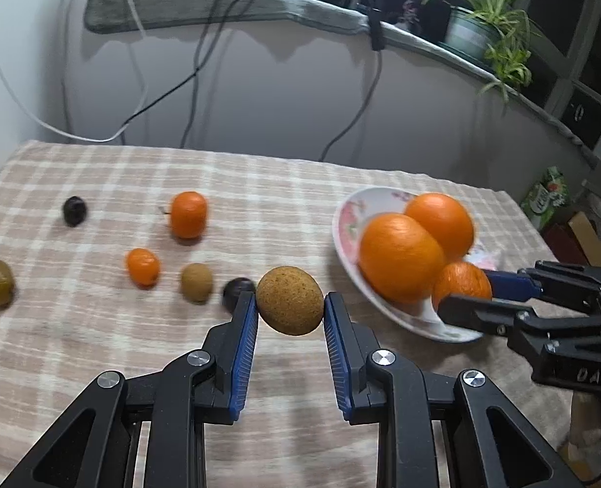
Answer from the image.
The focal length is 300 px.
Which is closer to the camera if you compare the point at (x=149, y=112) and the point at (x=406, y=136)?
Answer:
the point at (x=149, y=112)
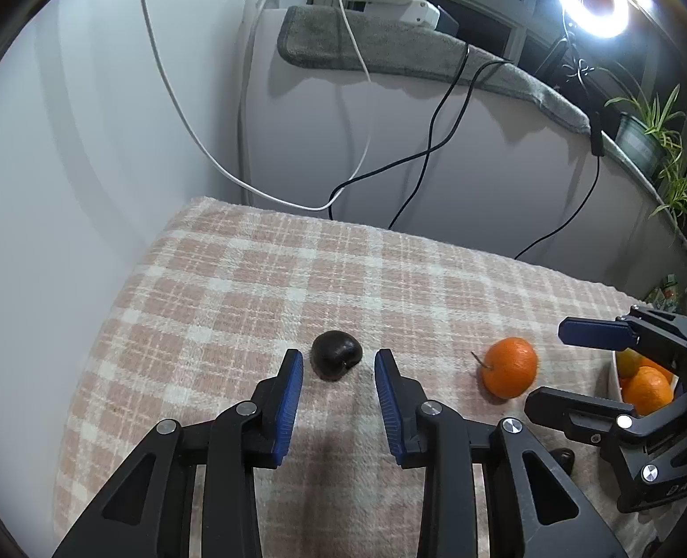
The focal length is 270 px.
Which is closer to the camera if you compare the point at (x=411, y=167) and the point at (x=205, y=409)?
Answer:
the point at (x=205, y=409)
